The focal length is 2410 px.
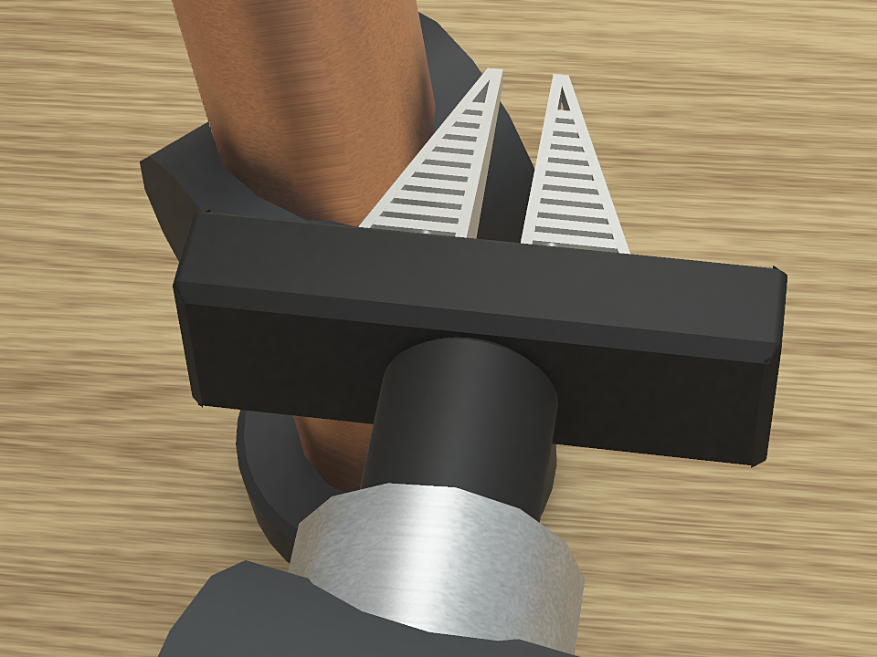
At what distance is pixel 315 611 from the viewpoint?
552 millimetres

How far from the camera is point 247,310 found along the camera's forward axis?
63.2 centimetres

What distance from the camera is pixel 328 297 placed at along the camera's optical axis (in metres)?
0.63

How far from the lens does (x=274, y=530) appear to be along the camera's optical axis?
95.4 cm

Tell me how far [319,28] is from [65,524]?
34.8 centimetres

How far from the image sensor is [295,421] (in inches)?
36.96

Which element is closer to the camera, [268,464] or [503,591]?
[503,591]

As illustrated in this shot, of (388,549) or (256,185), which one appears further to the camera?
(256,185)

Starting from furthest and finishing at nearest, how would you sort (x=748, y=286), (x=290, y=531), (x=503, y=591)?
(x=290, y=531) > (x=748, y=286) > (x=503, y=591)

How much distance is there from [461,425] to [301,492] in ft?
1.17

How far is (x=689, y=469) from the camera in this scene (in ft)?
3.22

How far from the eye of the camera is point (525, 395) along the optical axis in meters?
0.62

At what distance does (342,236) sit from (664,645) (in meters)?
0.35

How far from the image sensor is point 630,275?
630 millimetres

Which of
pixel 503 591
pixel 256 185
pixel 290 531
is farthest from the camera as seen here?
pixel 290 531

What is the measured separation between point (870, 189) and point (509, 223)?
279 millimetres

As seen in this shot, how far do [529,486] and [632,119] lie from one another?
1.641 ft

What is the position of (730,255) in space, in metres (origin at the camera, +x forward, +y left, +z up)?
(1.038, -0.126, 0.031)

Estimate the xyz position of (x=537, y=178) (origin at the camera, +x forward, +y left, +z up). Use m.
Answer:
(0.677, -0.028, 0.042)

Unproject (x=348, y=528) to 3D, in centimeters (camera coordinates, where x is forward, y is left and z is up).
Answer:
(57.7, 2.2, -4.8)

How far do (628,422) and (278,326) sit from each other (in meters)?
0.10

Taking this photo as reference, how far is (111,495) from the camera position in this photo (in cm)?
100.2

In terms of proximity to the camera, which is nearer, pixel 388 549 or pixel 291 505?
pixel 388 549
